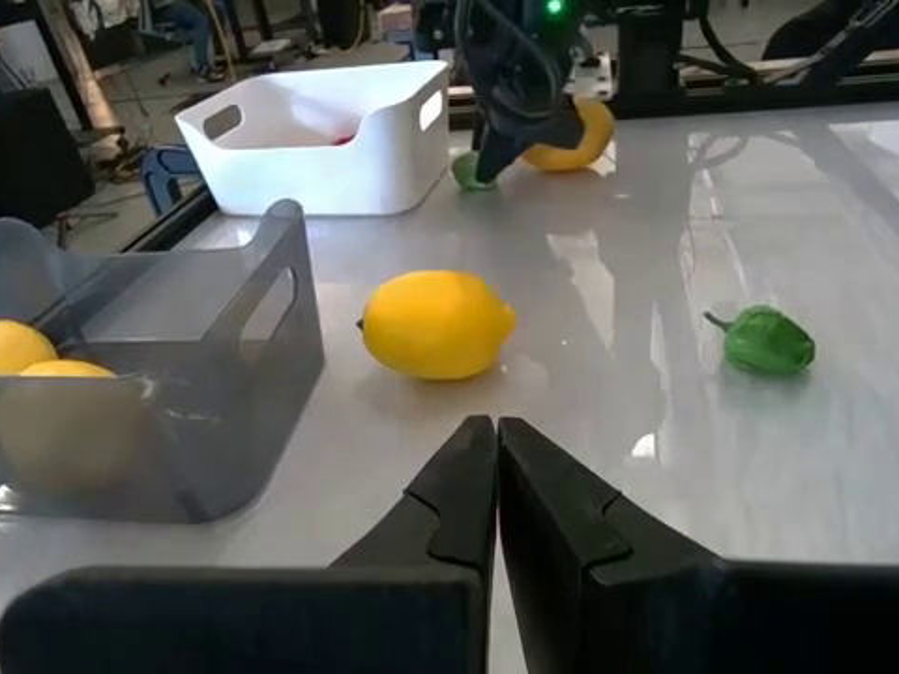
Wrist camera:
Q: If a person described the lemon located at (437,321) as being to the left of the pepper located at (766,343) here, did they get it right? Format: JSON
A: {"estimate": "yes"}
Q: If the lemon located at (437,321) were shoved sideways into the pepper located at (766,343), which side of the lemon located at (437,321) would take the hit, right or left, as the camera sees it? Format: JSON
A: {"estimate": "right"}
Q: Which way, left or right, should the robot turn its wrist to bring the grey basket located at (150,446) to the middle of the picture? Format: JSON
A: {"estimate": "left"}
